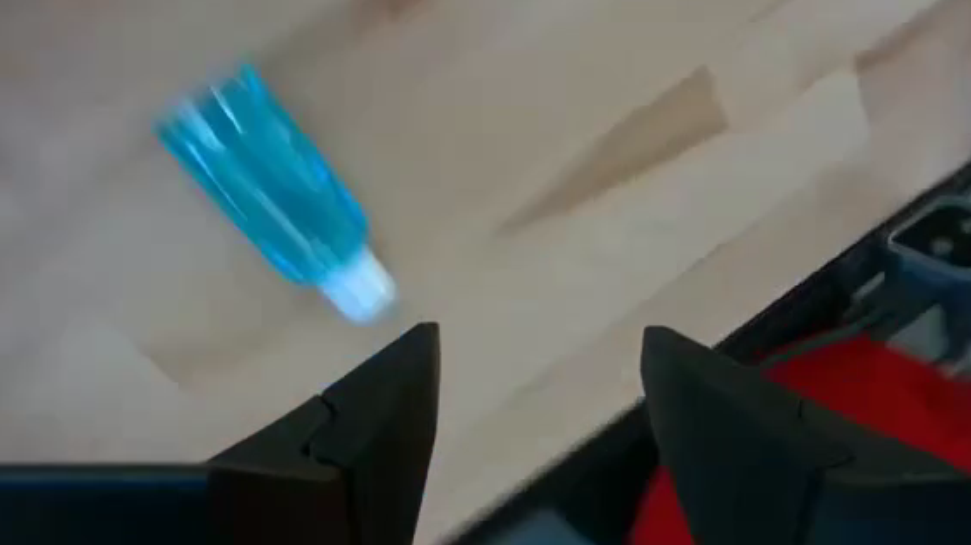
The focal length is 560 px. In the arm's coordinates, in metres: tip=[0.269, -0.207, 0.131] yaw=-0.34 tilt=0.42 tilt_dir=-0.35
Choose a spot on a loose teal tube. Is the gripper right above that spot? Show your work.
Loose teal tube: pixel (267, 199)
Spot straight below the gripper: (381, 203)
Gap right in the picture ≈ -0.041 m
Gap up in the picture ≈ 0.009 m
Picture right, in the arm's axes = (cos(yaw), sin(yaw)) = (cos(-0.34), sin(-0.34)) = (0.943, -0.333)
Picture up, in the arm's axes = (-sin(yaw), cos(yaw)) = (0.333, 0.943)
Move = gap right × picture right + gap up × picture up = -0.041 × (0.943, -0.333) + 0.009 × (0.333, 0.943) = (-0.036, 0.022) m
New position = tip + move = (0.269, -0.207) + (-0.036, 0.022) = (0.233, -0.185) m
Length of the move = √((-0.036)² + 0.022²) = 0.042 m
Lined up (within 0.02 m)? 0.042 ≥ 0.02, so no
